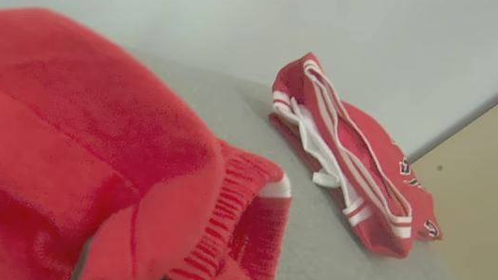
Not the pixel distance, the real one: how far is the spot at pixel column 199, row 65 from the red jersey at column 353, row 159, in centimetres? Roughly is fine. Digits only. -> 31
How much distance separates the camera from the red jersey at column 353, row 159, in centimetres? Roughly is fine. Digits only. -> 42
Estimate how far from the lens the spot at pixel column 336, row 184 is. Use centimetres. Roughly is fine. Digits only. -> 41
